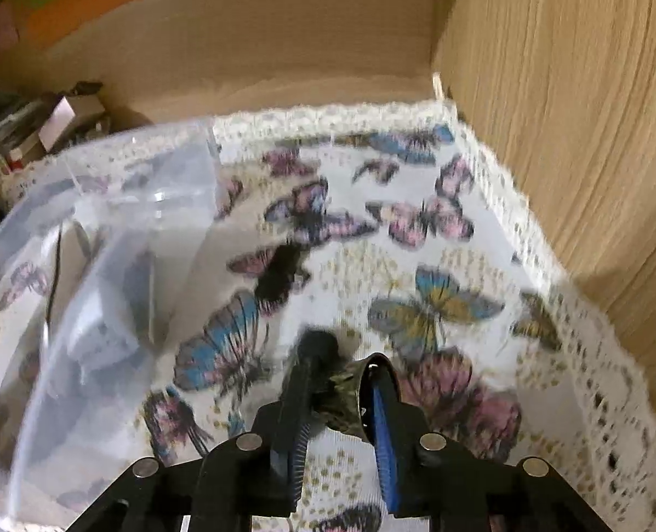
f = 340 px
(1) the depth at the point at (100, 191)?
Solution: roughly 303 mm
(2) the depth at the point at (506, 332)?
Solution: roughly 157 mm
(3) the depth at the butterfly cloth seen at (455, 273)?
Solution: roughly 199 mm
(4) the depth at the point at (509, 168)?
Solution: roughly 205 mm
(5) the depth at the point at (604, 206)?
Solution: roughly 115 mm
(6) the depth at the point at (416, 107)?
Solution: roughly 318 mm
